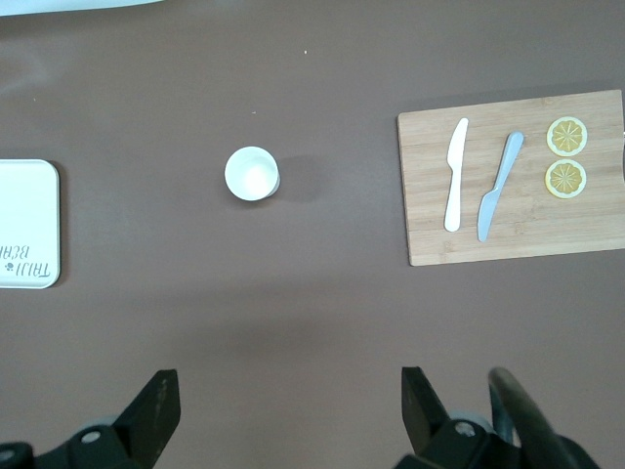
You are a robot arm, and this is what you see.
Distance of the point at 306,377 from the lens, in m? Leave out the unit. 0.619
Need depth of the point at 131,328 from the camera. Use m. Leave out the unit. 0.640
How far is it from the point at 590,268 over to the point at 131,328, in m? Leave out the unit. 0.750
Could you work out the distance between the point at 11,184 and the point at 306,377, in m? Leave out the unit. 0.603
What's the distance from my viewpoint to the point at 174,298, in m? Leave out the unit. 0.633
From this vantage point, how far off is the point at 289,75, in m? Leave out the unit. 0.608
